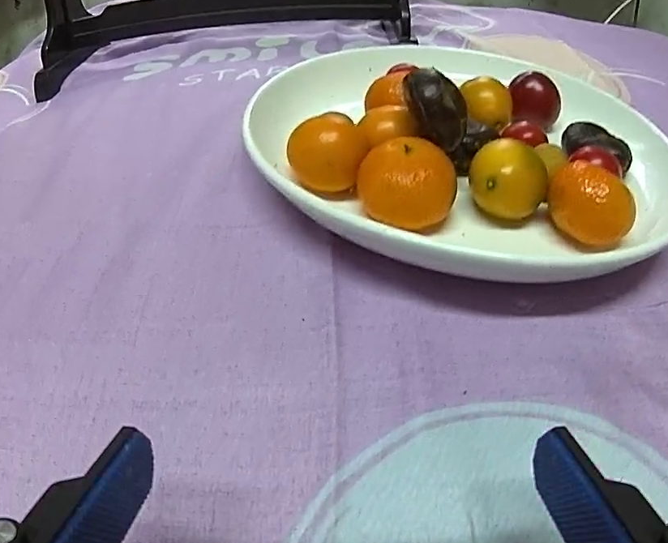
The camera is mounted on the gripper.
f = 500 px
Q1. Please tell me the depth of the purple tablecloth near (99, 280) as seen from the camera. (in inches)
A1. I'd say 8.2 inches.

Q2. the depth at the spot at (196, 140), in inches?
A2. Around 11.6 inches.

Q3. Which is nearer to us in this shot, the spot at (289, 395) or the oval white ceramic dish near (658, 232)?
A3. Closer: the spot at (289, 395)

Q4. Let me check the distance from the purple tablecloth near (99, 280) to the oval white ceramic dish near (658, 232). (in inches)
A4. Straight line: 10.1 inches.

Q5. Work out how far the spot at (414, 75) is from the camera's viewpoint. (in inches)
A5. Approximately 8.5 inches.

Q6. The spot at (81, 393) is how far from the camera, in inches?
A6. About 6.5 inches.

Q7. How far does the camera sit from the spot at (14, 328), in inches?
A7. It's about 7.3 inches away.

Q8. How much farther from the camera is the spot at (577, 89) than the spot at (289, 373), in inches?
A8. About 5.5 inches.

